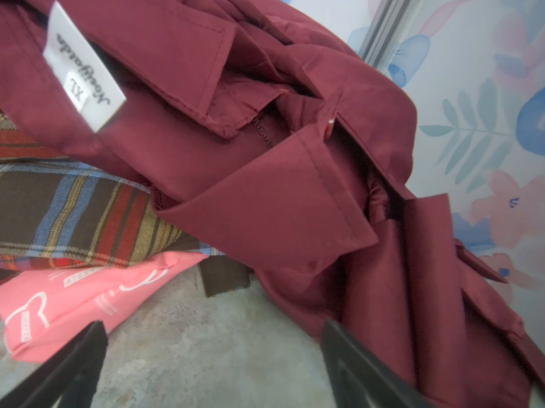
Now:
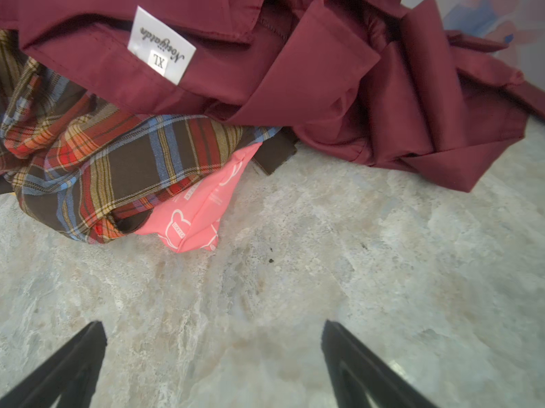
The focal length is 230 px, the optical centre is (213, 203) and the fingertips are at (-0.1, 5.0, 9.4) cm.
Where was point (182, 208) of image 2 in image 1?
[50, 295]
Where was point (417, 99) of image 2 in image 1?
[408, 302]
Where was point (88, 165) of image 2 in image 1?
out of view
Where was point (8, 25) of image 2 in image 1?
out of view
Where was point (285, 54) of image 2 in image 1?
[253, 170]
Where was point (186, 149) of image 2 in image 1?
[91, 220]
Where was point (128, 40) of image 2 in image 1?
[45, 43]
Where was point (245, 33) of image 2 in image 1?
[226, 125]
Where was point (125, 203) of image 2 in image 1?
out of view
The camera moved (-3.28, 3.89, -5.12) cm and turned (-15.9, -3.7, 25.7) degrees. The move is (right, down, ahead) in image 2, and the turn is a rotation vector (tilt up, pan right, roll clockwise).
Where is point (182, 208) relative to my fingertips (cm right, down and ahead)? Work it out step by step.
In image 1: (50, 295)
Lens distortion: small
With the camera's turn undone = (50, 295) rotated by (15.9, 3.7, -25.7) degrees = (120, 276)
Parallax in y = 276 - 208 = 68 px
Pixels from centre = 276 - 203 = 73 px
Depth = (focal length * move down - pixels from centre * move ahead) / parallax = (230 * 3.89 - 73 * (-5.12)) / 68 = (894.7 - (-373.76)) / 68 = 1268.46 / 68 = 18.7 cm
Right of the camera = (x - centre x) * depth / focal length = (182 - 213) * 18.7 / 230 = -2.5 cm
Down from the camera = (y - centre y) * depth / focal length = (208 - 203) * 18.7 / 230 = 0.4 cm
From the fingertips = (right, down, depth) - fingertips = (-2.5, 0.4, 18.7) - (-0.1, 5.0, 9.4) = (-2.4, -4.6, 9.3) cm
Between the fingers? no
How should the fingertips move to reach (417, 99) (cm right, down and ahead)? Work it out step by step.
In image 1: (408, 302)
Lens distortion: small, but non-square pixels can throw off triangulation
Depth ~ 19.0 cm
Right of the camera ~ 17.0 cm
Down from the camera ~ -8.1 cm
From the fingertips = (right, down, depth) - fingertips = (17.0, -8.1, 19.0) - (-0.1, 5.0, 9.4) = (17.1, -13.1, 9.6) cm
Between the fingers? no
